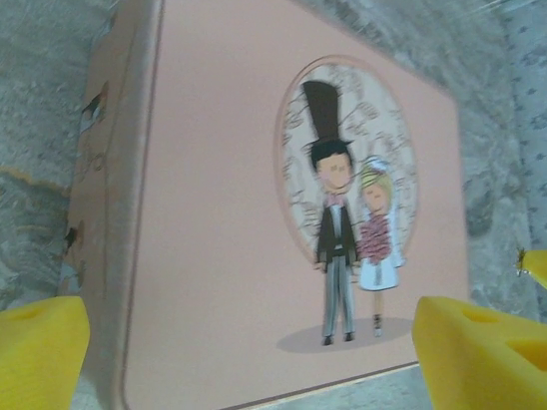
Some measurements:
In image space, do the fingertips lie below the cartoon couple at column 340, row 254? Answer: Yes.
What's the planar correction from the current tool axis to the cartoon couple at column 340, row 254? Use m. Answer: Right: 0.046 m / down: 0.045 m.
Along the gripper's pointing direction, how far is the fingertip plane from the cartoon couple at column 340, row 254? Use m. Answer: 0.080 m.
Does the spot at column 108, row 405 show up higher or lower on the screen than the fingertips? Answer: Lower.
